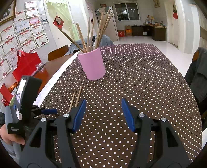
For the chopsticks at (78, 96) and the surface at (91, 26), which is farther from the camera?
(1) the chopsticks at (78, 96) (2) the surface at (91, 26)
(2)
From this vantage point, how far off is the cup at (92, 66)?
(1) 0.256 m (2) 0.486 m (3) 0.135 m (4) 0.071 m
(1)
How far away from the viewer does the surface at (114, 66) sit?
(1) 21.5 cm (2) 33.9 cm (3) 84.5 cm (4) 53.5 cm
(2)
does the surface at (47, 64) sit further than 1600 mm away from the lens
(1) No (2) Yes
(1)
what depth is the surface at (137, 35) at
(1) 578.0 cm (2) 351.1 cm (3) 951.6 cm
(2)
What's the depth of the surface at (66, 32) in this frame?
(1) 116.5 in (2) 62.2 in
(2)
